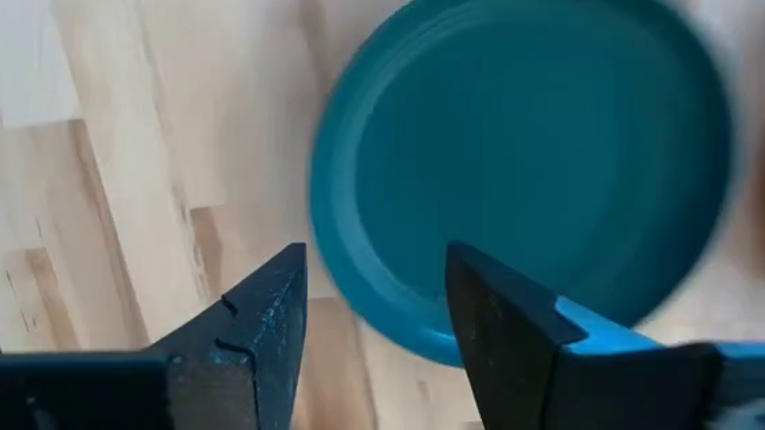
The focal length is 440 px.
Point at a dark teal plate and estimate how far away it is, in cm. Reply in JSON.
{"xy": [524, 135], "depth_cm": 21.8}
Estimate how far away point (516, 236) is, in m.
0.232
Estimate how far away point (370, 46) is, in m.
0.191
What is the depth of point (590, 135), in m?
0.216
